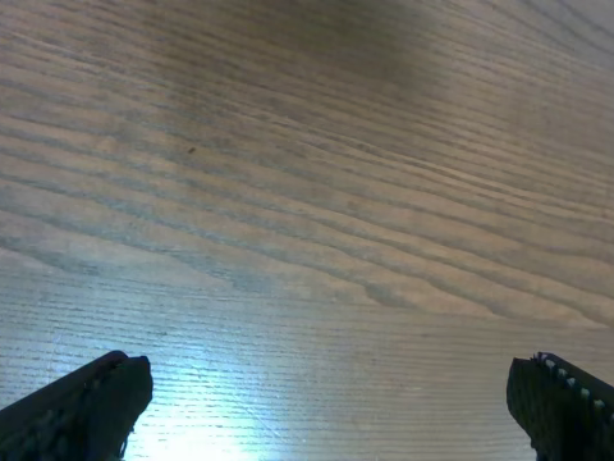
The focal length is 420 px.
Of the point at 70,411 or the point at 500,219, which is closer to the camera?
the point at 70,411

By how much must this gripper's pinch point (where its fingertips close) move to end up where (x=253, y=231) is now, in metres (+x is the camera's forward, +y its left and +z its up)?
(0.139, 0.034, 0.033)

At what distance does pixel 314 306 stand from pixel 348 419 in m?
0.08

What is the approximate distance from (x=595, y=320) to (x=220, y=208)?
289mm

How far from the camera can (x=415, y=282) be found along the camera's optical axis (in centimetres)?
26.2

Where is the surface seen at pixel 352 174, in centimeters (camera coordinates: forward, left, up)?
(24.5, -2.7, 3.3)

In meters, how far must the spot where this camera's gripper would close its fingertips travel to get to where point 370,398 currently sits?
0.19

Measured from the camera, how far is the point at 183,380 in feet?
0.76

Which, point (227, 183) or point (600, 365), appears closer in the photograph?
point (227, 183)

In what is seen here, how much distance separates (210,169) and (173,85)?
46 millimetres

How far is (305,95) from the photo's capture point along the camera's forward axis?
233 mm

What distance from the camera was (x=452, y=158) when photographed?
0.26 metres

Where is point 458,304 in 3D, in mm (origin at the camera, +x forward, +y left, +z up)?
(272, -101, -49)

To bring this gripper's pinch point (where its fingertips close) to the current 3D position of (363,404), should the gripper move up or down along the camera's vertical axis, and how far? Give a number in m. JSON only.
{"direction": "down", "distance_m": 0.076}

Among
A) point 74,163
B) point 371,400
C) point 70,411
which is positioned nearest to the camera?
point 70,411

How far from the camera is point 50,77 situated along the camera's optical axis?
204mm

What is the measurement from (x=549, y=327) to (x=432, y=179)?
14.6 cm

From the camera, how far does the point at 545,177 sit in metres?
0.28

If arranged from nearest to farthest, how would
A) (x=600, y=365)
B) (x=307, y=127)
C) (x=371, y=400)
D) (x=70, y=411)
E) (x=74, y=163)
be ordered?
(x=70, y=411)
(x=74, y=163)
(x=307, y=127)
(x=371, y=400)
(x=600, y=365)

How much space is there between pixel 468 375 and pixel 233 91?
0.24 m

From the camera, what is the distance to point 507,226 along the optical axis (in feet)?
0.90

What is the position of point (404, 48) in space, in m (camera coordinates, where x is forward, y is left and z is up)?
(0.245, -0.059, 0.109)

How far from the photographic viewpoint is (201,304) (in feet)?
0.76

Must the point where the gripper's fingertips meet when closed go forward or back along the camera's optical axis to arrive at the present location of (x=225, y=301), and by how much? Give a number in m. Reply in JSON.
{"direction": "forward", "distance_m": 0.139}

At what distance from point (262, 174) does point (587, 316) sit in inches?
10.45

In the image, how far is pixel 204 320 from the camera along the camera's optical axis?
0.23m
